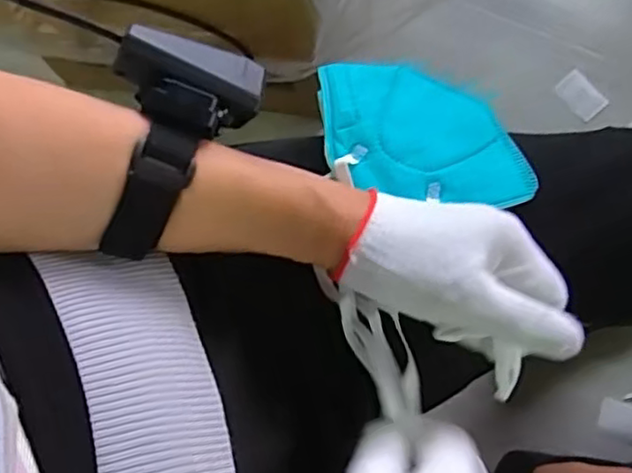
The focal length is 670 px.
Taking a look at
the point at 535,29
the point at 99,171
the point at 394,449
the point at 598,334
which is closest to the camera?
the point at 99,171

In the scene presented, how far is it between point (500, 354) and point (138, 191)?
0.195 meters

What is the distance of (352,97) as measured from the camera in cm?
40.5

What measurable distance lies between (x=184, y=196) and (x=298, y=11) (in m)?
0.276

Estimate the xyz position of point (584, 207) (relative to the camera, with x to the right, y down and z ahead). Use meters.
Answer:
(0.164, -0.018, 0.406)

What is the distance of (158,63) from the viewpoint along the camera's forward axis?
0.307 meters

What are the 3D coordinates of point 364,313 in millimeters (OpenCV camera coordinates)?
(26, 42, 358)

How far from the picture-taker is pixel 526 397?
909mm

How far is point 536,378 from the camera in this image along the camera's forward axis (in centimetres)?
91.0

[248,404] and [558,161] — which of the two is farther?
[558,161]

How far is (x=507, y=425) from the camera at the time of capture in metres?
0.904

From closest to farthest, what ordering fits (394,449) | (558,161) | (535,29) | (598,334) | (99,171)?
(99,171)
(394,449)
(558,161)
(598,334)
(535,29)

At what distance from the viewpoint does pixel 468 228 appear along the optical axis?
33.1 centimetres

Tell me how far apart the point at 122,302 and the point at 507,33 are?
2.832ft

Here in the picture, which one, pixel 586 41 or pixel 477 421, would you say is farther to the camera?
pixel 586 41

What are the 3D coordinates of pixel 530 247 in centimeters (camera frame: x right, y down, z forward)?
(10.8, 0.6, 33.6)

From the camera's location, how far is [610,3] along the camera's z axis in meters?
1.080

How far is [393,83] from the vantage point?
415 millimetres

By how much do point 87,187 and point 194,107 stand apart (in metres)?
0.060

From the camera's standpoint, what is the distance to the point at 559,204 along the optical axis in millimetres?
400

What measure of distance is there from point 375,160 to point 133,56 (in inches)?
5.78

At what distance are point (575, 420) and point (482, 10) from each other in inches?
23.85

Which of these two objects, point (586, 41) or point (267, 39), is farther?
point (586, 41)
